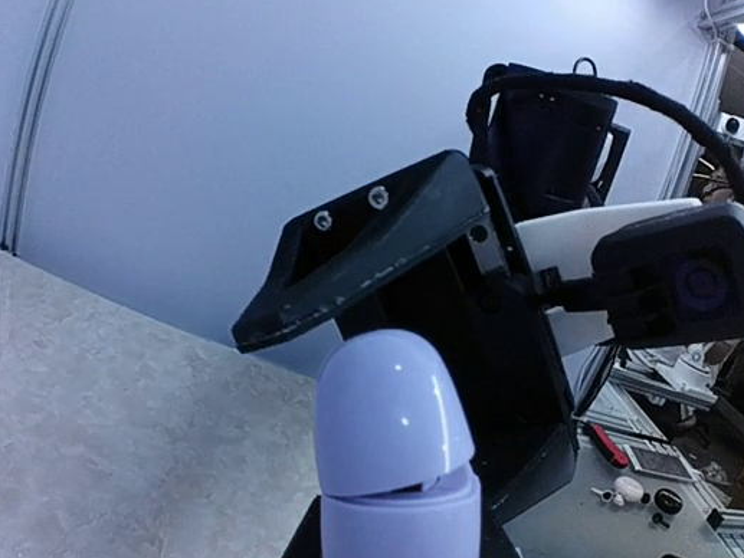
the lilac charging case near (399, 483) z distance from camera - 6.6cm.
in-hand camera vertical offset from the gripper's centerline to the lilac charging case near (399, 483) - 3.1cm up.
